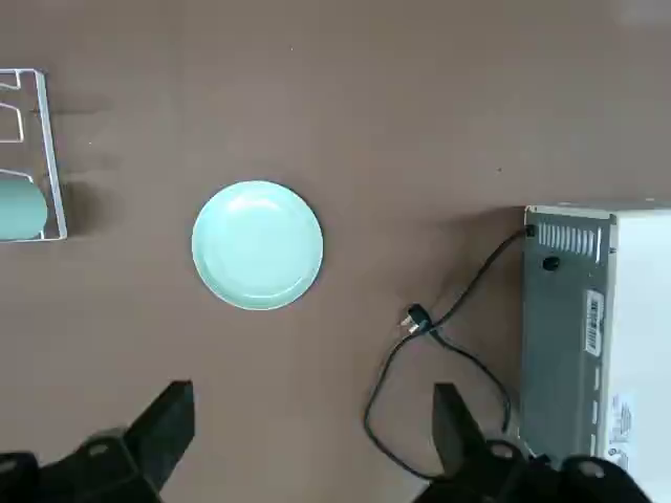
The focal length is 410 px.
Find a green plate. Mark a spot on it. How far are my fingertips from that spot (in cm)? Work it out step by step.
Where the fingertips would meet: pixel (315, 389), depth ≈ 15.6 cm
Green plate: pixel (257, 241), depth ≈ 58.8 cm
Forward = object depth - fingertip depth = 58.8 - 15.6 = 43.2 cm
Right of the fingertips ≈ -10.7 cm
Down from the fingertips ≈ -7.3 cm
Straight-line distance = √(forward² + right² + down²) = √(43.2² + (-10.7)² + (-7.3)²) = 45.1 cm
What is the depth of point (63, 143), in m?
0.568
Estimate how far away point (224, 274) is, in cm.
59.5
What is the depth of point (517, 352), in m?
0.628
